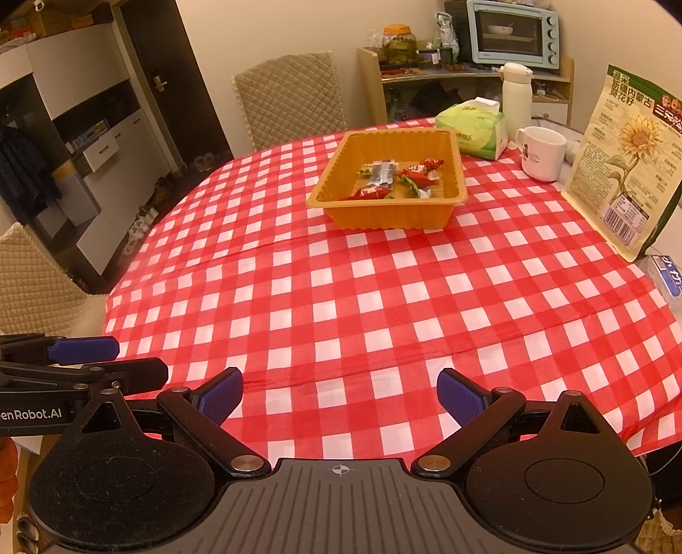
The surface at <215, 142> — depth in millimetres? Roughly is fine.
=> About 2856 millimeters
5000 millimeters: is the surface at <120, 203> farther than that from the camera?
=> No
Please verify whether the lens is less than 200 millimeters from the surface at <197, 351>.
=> No
